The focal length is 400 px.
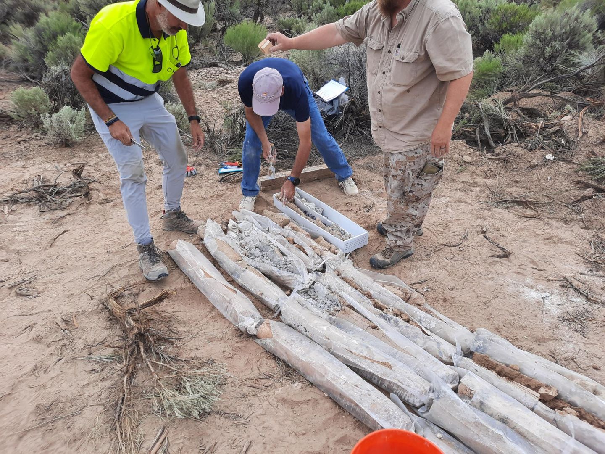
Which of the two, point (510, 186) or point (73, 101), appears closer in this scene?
point (510, 186)

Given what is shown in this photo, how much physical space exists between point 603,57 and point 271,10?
8272mm

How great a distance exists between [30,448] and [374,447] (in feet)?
5.51

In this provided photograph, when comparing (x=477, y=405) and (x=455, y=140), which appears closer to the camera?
(x=477, y=405)

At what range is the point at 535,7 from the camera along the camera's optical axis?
29.0 ft

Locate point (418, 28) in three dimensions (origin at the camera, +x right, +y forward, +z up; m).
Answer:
(0.69, 2.35, 1.18)

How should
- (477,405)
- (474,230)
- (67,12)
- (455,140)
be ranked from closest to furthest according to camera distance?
(477,405) → (474,230) → (455,140) → (67,12)

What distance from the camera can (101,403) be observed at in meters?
2.14

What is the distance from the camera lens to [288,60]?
11.4ft

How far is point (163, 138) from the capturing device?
3.15 meters

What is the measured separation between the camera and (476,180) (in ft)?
14.8

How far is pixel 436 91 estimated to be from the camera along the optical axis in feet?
8.45

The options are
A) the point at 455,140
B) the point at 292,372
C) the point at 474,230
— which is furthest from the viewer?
the point at 455,140

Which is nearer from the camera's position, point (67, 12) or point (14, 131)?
point (14, 131)

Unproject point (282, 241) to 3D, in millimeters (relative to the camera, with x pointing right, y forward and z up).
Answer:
(-162, 3219, -114)

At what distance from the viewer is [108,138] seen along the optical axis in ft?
9.07

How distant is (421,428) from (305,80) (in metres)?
3.04

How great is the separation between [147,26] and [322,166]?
95.3 inches

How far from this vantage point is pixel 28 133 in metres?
5.36

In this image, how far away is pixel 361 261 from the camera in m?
3.40

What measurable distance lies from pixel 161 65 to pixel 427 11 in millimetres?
1787

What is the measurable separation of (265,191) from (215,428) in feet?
8.82

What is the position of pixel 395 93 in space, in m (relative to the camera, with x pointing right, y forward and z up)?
(0.61, 2.60, 0.87)
